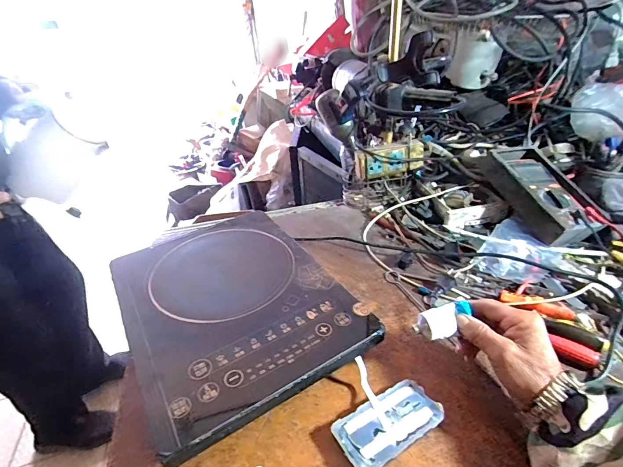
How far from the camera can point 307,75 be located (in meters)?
1.726

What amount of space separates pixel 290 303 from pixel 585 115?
84.8 cm

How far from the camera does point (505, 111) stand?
3.168ft

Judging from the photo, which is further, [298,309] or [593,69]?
[593,69]

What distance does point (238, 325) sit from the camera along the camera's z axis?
0.428 metres

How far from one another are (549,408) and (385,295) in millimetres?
258

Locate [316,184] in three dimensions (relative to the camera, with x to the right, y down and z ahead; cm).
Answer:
(1.7, -18.1, 127.6)

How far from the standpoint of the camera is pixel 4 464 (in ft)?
3.773

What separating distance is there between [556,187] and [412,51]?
0.417 meters

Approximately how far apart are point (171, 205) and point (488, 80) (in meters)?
1.971

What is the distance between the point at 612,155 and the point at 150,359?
101.4cm

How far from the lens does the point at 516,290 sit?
54.9cm

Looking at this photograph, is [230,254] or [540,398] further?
[230,254]

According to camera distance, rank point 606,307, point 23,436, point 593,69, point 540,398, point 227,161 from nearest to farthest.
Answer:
1. point 540,398
2. point 606,307
3. point 593,69
4. point 23,436
5. point 227,161

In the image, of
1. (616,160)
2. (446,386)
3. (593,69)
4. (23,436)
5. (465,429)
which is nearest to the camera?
(465,429)

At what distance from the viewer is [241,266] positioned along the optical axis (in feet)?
1.784

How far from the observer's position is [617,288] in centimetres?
52.1

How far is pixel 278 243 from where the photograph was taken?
0.563 meters

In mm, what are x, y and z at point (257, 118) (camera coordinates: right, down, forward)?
(-414, -874, 2627)

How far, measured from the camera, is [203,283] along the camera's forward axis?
1.700 feet

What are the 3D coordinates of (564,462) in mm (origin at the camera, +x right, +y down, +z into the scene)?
(220, 200, 303)

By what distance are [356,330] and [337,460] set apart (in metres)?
0.134

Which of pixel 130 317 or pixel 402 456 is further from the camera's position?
pixel 130 317
